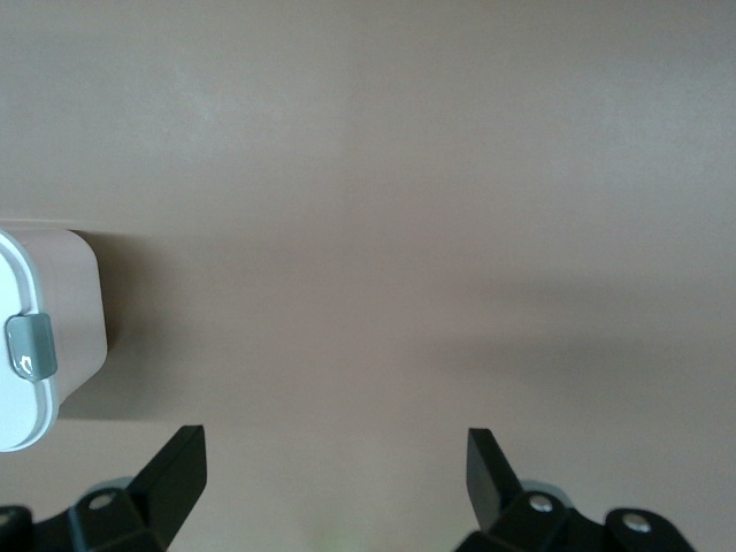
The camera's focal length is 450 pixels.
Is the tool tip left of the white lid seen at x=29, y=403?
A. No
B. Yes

A

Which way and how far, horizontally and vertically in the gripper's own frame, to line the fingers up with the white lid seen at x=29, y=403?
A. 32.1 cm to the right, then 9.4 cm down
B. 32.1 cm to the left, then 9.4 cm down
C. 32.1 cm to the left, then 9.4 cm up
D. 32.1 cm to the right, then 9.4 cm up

B

